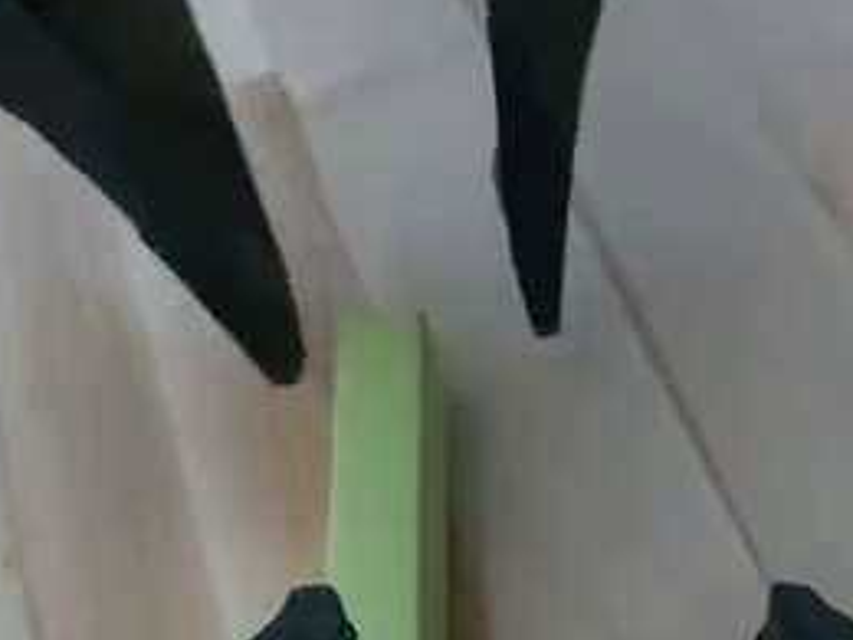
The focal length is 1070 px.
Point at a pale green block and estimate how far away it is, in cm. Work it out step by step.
Location: (388, 520)
Edges: (329, 513), (444, 513)
Size in pixels = 444 - 329 = 115 px
Actual size ~ 1.9 cm
Distance = focal length * actual size / size in pixels = 1070 * 1.9 / 115 = 17.7 cm
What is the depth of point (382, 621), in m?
0.154
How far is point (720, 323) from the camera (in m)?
0.196
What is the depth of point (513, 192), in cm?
15.6
